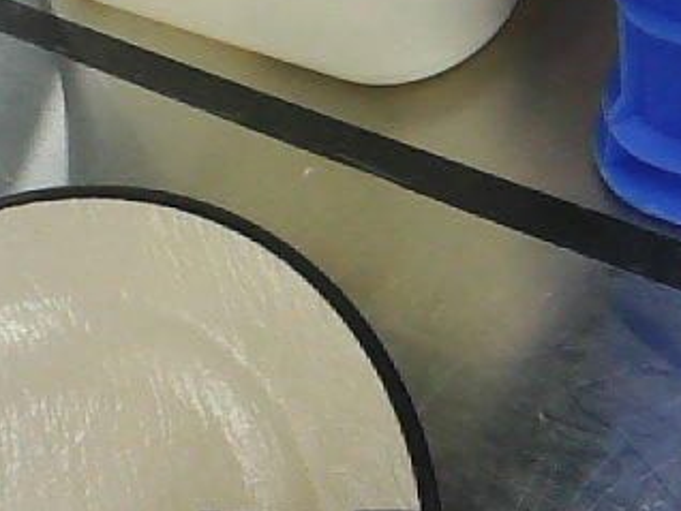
<question>What is the direct line distance between the surface at (3, 300) and the surface at (416, 120), in cm? No need to be exact. Use a full sentence.</question>
<answer>The 3D distance between the surface at (3, 300) and the surface at (416, 120) comes to 15 cm.</answer>
<question>Taking depth into account, what's the distance between the surface at (534, 1) and the surface at (50, 450), in cm? No need to be exact. Use a full sentence.</question>
<answer>A straight line from the surface at (534, 1) to the surface at (50, 450) would be 23 cm long.</answer>
<question>For my depth test, please say which of the surface at (534, 1) and the surface at (3, 300) is the farther object. Use a full sentence.</question>
<answer>Ranking the surface at (534, 1) and the surface at (3, 300) by depth, the farther comes out as the surface at (534, 1).</answer>
<question>The surface at (416, 120) vs the surface at (50, 450), which is nearer the lens? Use a full sentence.</question>
<answer>Between the surface at (416, 120) and the surface at (50, 450), the one that comes first in depth is the surface at (50, 450).</answer>
